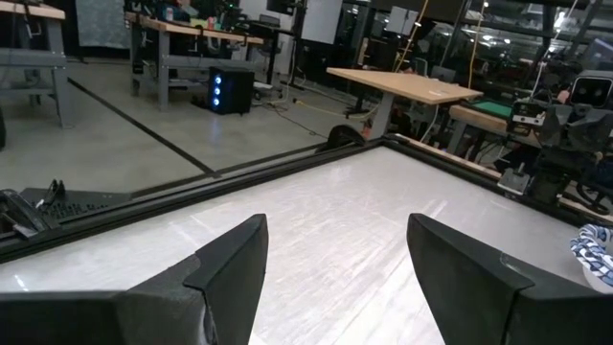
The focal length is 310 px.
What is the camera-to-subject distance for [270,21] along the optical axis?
11.286 ft

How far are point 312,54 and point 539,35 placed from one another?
2.662 m

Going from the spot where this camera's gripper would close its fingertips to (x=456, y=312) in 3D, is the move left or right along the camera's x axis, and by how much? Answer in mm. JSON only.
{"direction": "right", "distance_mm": 27}

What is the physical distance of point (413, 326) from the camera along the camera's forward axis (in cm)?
29.1

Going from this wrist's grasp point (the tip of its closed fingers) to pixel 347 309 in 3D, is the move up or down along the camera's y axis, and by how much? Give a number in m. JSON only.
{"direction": "down", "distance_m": 0.108}

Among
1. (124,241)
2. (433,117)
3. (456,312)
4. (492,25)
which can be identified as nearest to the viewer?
(456,312)

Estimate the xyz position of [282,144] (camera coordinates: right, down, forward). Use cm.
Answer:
(-23.2, -26.3, 263.0)

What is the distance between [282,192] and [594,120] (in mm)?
458

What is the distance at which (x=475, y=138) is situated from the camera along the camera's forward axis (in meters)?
2.002

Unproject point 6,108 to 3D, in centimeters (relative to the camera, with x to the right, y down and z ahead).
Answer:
(-216.3, -47.5, 218.8)

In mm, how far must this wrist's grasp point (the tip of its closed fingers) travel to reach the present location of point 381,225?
362

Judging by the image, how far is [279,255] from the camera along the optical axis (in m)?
0.347

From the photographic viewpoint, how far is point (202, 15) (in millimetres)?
2647

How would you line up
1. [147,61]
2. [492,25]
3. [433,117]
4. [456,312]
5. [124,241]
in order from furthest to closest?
1. [492,25]
2. [147,61]
3. [433,117]
4. [124,241]
5. [456,312]

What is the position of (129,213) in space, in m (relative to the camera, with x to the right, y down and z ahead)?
(-0.198, 0.042, 0.339)

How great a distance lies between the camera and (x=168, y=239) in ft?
1.086

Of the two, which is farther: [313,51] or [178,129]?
[313,51]

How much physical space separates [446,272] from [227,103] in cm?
309.1

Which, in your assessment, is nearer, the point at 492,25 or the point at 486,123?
the point at 486,123

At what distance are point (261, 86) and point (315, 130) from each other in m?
0.864

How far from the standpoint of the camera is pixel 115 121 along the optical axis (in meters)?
2.413

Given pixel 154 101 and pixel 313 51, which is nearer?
pixel 154 101

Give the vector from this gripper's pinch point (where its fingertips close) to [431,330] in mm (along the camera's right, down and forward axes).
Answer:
(105, 128, 181)

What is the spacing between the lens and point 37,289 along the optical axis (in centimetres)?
24.4

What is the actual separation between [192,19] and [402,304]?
279.9cm

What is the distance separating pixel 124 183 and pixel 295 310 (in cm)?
165.0

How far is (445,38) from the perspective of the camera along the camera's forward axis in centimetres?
359.1
